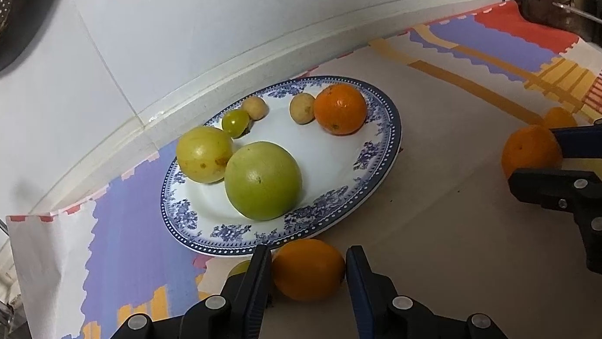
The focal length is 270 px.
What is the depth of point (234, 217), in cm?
18.3
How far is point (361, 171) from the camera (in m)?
0.17
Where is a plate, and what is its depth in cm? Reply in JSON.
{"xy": [341, 169], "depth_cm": 18.4}
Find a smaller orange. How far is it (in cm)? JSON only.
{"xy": [307, 267], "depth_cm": 11.5}
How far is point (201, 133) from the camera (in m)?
0.20
